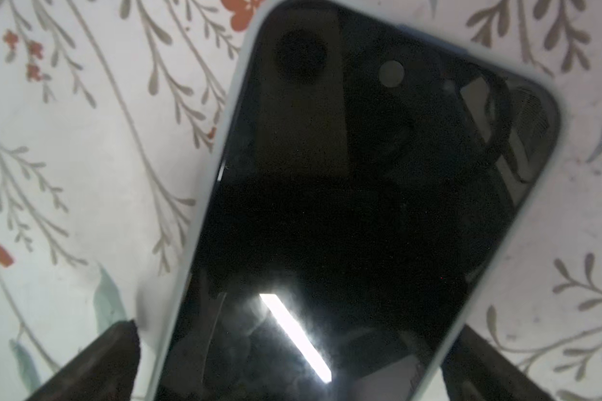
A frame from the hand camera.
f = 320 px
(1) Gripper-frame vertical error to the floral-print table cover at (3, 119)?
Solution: up 57 millimetres
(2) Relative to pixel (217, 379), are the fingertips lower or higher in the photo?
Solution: higher
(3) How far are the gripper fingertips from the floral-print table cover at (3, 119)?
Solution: 97 millimetres
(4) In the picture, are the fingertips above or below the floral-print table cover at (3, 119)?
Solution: below
